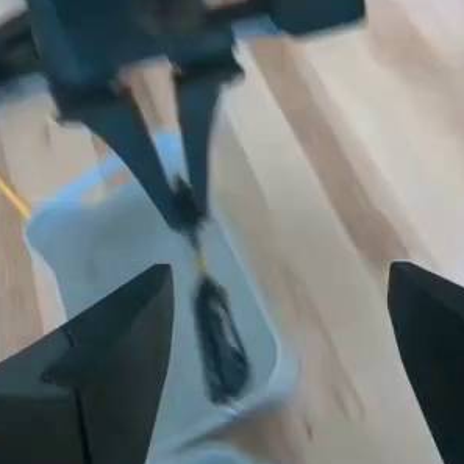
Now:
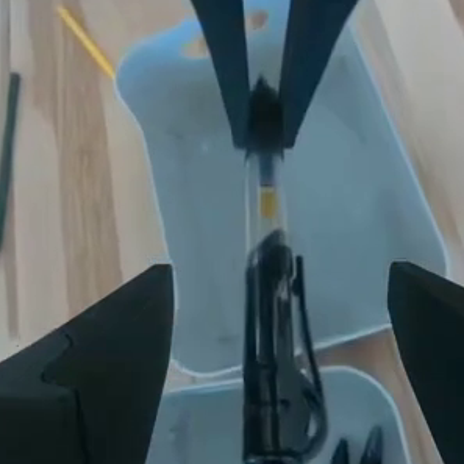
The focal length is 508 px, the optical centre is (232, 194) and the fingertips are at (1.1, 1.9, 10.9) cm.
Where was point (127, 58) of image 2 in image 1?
[36, 211]
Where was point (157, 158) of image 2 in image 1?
[68, 291]
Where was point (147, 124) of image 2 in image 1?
[58, 263]
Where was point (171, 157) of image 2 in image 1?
[80, 281]
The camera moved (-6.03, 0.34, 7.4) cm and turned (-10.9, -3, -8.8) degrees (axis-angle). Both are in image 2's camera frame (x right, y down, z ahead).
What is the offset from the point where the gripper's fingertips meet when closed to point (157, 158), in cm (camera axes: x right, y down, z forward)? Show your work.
In image 1: (68, 291)
Lens distortion: small
With the camera's turn undone = (68, 291) rotated by (10.9, 3, 8.8) degrees = (94, 169)
Shift in x = 94 - 157 = -63 px
Pixels from centre = 94 - 232 = -138 px
Depth = (focal length · move right - pixels from centre · move ahead) / shift = (508 · (-6.03) - (-138) · 7.4) / (-63) = (-3063.24 - (-1021.2)) / (-63) = -2042.04 / (-63) = 32.4 cm
Right of the camera = (x - centre x) · depth / focal length = (157 - 232) · 32.4 / 508 = -4.8 cm
Down from the camera = (y - centre y) · depth / focal length = (158 - 194) · 32.4 / 508 = -2.3 cm
Offset = (right, down, depth) - fingertips = (-4.8, -2.3, 32.4) - (1.1, 1.9, 10.9) = (-5.9, -4.2, 21.5) cm
Would the fingertips close on that exact spot? no
